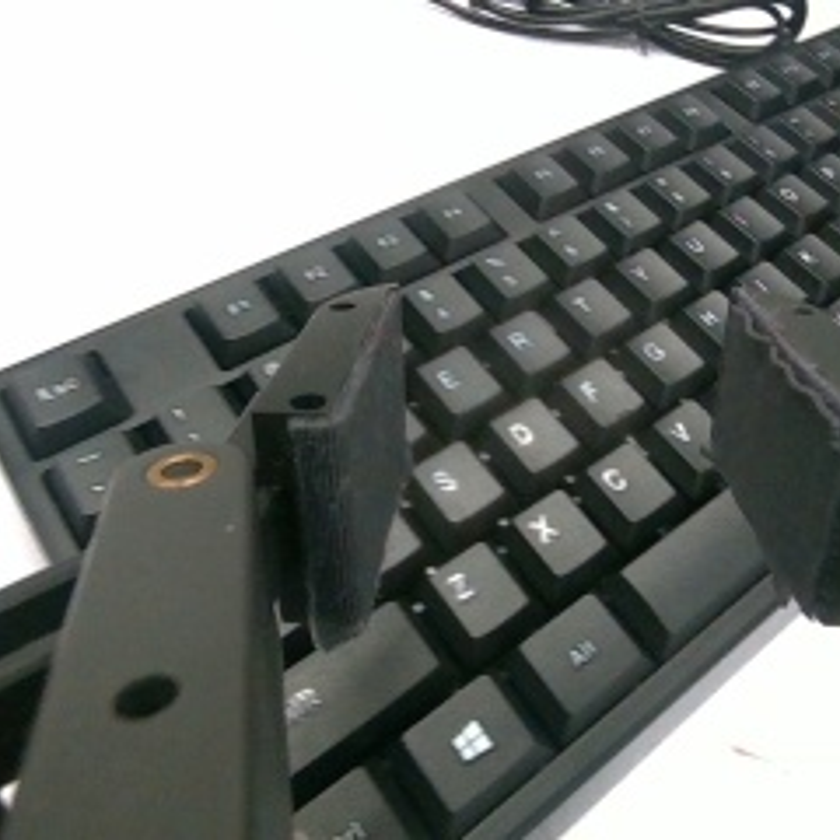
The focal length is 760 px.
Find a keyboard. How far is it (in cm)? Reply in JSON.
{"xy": [838, 183], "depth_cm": 21.1}
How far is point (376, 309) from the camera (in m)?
0.101
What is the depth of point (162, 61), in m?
0.243
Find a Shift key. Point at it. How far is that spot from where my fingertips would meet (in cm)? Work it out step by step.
Where the fingertips would meet: pixel (544, 387), depth ~ 10.8 cm
Shift key: pixel (358, 691), depth ~ 12.2 cm
Forward = object depth - fingertip depth = 12.2 - 10.8 = 1.4 cm
Right of the fingertips ~ -2.9 cm
Down from the fingertips ~ 4.8 cm
Straight-line distance = sqrt(forward**2 + right**2 + down**2) = sqrt(1.4**2 + (-2.9)**2 + 4.8**2) = 5.8 cm
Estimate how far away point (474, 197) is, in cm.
19.3
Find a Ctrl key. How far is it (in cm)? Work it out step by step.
Pixel: (470, 750)
Opposite edges: (418, 796), (518, 714)
Span in the image = sqrt((518 - 418)**2 + (796 - 714)**2) = 129 px
Actual span ~ 2.0 cm
Depth = focal length * actual span / span in the image = 760 * 2.0 / 129 = 11.8 cm
